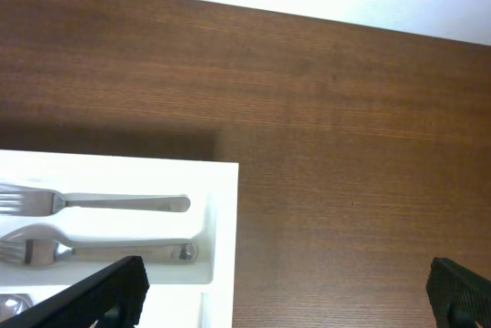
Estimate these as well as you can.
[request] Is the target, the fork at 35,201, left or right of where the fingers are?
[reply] left
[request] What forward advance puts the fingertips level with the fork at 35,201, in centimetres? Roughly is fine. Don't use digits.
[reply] eighteen centimetres
